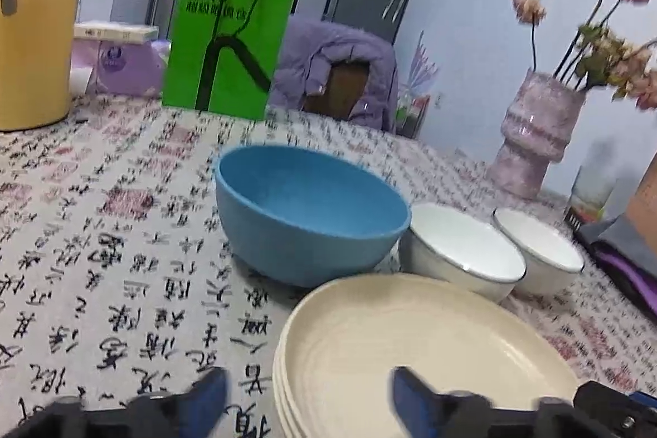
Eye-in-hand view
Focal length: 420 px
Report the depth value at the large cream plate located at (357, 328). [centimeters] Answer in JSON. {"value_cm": 27.3}
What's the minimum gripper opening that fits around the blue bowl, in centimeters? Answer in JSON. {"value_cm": 12.4}
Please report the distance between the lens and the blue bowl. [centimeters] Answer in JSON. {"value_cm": 37.6}
